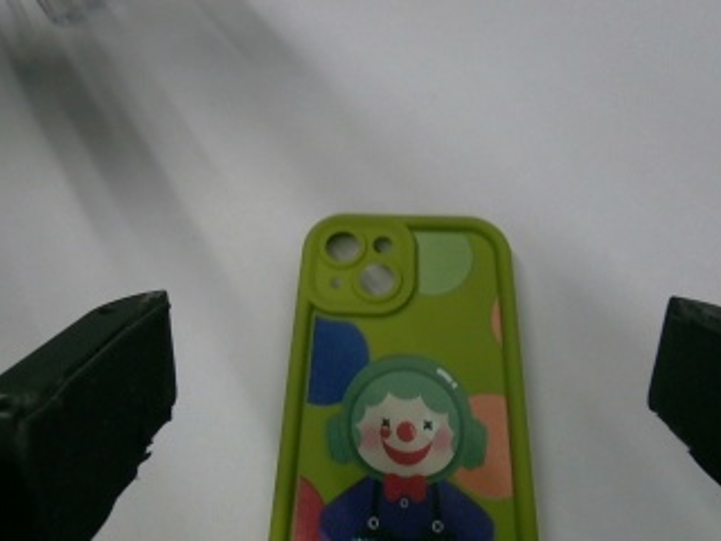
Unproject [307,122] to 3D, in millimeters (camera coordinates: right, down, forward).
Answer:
(-24, -67, 223)

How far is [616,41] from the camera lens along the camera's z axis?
23.8cm

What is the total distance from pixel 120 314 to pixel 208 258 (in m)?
0.125

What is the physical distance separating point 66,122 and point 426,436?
8.49 inches

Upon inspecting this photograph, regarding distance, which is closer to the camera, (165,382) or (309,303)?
(165,382)

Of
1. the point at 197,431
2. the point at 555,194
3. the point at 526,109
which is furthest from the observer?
the point at 526,109

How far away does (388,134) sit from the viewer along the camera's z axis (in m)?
0.217

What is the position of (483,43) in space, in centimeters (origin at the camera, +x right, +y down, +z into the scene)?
(6.1, -11.2, 24.1)

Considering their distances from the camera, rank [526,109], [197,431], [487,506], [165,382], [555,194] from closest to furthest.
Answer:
[165,382] < [487,506] < [197,431] < [555,194] < [526,109]

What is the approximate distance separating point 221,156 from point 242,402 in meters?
0.109

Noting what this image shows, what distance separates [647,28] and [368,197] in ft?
0.562

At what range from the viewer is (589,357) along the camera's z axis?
16.8cm

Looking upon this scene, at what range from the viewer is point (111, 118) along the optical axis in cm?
23.1

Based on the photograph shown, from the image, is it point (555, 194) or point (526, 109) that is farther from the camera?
point (526, 109)

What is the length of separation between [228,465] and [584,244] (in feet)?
0.495

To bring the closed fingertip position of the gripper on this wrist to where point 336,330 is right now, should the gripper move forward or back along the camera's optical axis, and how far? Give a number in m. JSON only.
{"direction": "forward", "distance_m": 0.053}

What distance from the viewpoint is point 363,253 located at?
0.576 feet

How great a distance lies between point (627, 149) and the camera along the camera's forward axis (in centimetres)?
20.8

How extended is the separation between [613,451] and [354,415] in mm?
83

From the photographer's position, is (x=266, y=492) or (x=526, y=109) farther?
(x=526, y=109)

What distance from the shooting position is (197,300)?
0.607 feet

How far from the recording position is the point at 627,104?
0.720 feet

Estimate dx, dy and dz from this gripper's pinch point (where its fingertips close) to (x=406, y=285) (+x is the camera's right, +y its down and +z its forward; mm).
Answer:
(7, -1, 57)

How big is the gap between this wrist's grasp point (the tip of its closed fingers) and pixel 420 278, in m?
0.061

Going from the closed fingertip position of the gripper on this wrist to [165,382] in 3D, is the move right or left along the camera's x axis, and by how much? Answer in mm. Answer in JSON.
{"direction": "left", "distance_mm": 40}

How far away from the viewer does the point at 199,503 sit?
153mm

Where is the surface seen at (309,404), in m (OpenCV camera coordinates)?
(-0.016, 0.042, 0.154)
